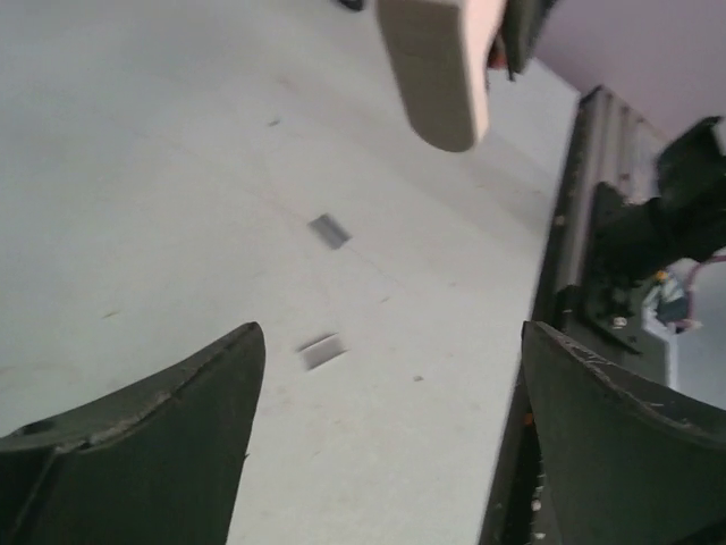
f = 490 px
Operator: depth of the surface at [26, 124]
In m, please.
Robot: 0.297 m
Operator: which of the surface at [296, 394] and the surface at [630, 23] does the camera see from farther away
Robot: the surface at [630, 23]
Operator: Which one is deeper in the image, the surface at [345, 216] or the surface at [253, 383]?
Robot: the surface at [345, 216]
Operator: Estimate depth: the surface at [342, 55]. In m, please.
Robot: 0.451 m
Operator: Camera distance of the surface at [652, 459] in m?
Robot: 0.071 m
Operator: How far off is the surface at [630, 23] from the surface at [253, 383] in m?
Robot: 0.674 m
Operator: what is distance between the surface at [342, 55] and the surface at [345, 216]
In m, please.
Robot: 0.183 m
